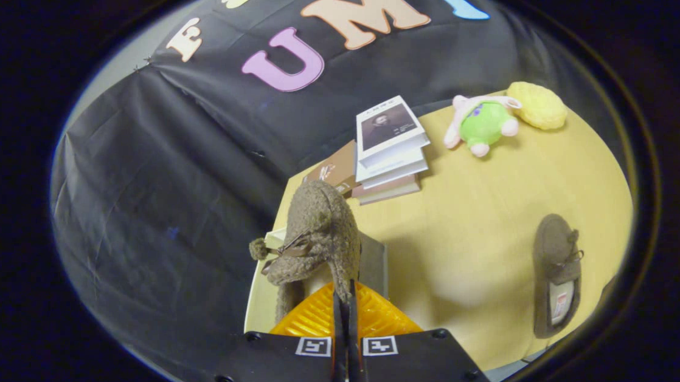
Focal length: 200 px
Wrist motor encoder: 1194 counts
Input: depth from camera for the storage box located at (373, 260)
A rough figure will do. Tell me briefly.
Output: From where the picture was taken, the storage box located at (373, 260) is about 315mm away.
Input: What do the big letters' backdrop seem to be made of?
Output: It seems to be made of black fabric or sheeting.
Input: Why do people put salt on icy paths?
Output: Salt lowers the freezing point of water, which helps the ice melt.
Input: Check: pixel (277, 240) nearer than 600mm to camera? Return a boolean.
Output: true
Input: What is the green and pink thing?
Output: It is a soft plush toy.
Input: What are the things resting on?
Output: A light yellow tabletop
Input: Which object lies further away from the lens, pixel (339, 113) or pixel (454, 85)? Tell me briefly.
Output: Depth comparison of pixel (339, 113) and pixel (454, 85): the farther is pixel (339, 113).
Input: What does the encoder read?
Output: The wrist motor encoder reads 1194 counts.
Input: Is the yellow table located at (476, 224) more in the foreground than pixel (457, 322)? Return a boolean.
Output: false
